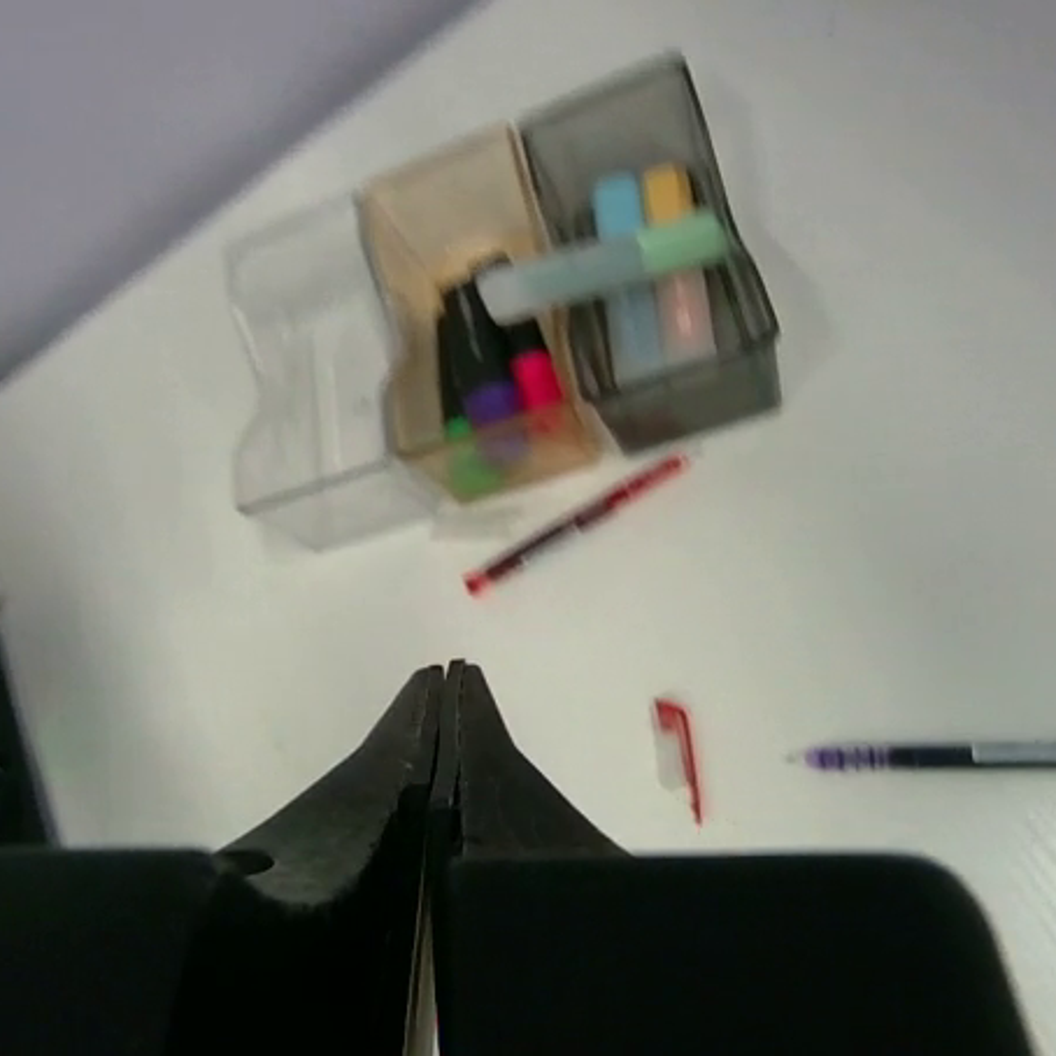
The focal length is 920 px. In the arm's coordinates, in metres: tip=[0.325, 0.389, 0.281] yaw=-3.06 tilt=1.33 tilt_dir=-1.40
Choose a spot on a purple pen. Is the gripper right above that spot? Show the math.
Purple pen: pixel (959, 754)
Where the gripper would land: (687, 862)
Error right in the image ≈ 0.103 m
Error up in the image ≈ 0.030 m
Image right, in the arm's axes = (cos(yaw), sin(yaw)) = (cos(-3.06), sin(-3.06)) = (-0.997, -0.082)
Image up, in the arm's axes = (-sin(yaw), cos(yaw)) = (0.082, -0.997)
Move = error right × image right + error up × image up = 0.103 × (-0.997, -0.082) + 0.030 × (0.082, -0.997) = (-0.100, -0.038) m
Target = tip + move = (0.325, 0.389) + (-0.100, -0.038) = (0.225, 0.351) m
Distance to move = √((-0.100)² + (-0.038)²) = 0.107 m
Lined up (within 0.02 m)? 0.107 ≥ 0.02, so no
